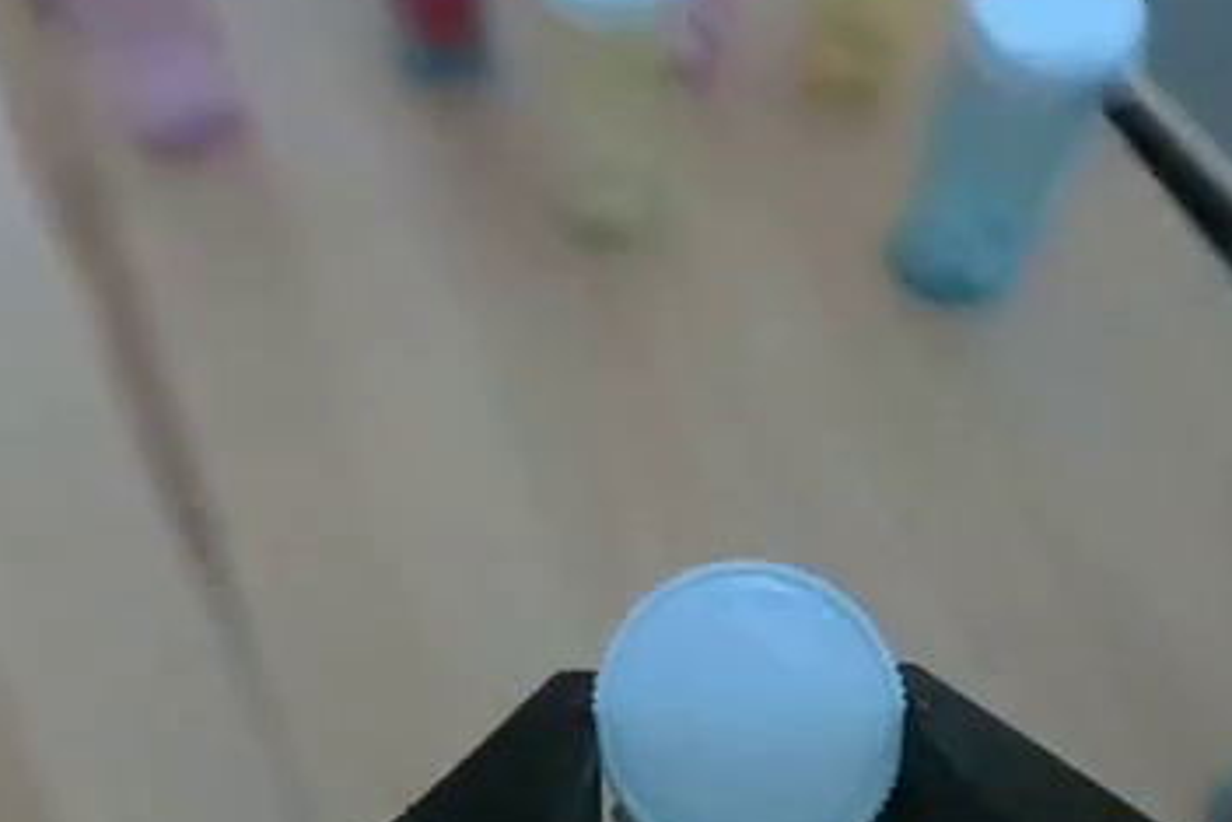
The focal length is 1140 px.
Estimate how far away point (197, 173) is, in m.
0.235
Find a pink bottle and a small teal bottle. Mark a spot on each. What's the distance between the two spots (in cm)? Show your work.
Pink bottle: at (152, 36), depth ≈ 21.4 cm
Small teal bottle: at (1044, 50), depth ≈ 16.3 cm
Offset in the image plane ≈ 15.1 cm
Depth offset = 21.4 - 16.3 = 5.1 cm
Distance = √(offset in the image plane² + depth offset²) = √(15.1² + 5.1²) = 15.9 cm
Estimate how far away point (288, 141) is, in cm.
23.7
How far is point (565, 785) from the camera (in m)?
0.083
